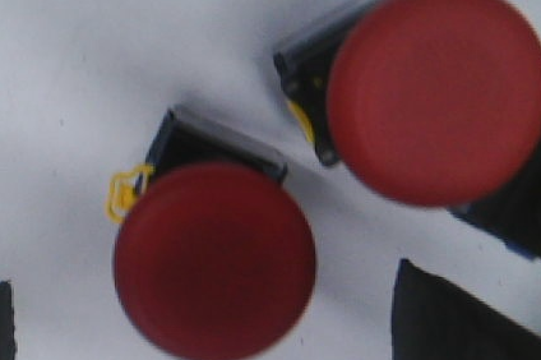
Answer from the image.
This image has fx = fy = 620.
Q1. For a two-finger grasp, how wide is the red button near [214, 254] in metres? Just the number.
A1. 0.037

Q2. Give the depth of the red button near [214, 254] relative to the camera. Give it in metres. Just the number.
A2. 0.114

